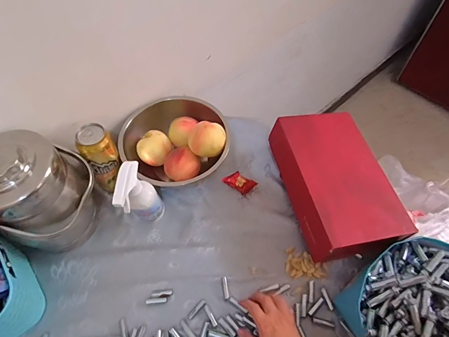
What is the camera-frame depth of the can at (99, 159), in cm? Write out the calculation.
Edge pixels: (78, 130), (114, 190)
Actual span across the line of sight ~ 14.2 cm
Span in pixels = sqrt((114 - 78)**2 + (190 - 130)**2) = 70 px
Focal length ~ 310 px
Distance = focal length * actual span / span in pixels = 310 * 14.2 / 70 = 62.9 cm
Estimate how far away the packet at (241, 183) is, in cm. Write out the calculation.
Edge pixels: (221, 179), (257, 183)
Actual span across the line of sight ~ 8.1 cm
Span in pixels = sqrt((257 - 221)**2 + (183 - 179)**2) = 36 px
Distance = focal length * actual span / span in pixels = 310 * 8.1 / 36 = 69.8 cm
